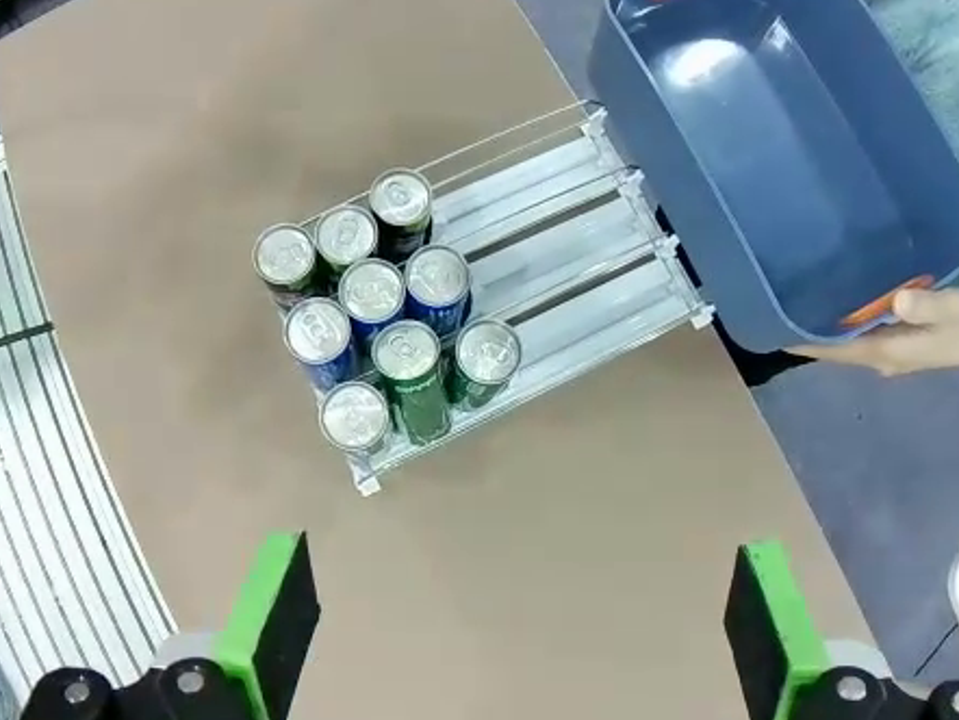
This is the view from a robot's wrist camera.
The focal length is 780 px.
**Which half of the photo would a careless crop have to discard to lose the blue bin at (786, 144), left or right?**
Right

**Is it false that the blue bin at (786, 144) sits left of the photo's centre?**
Yes

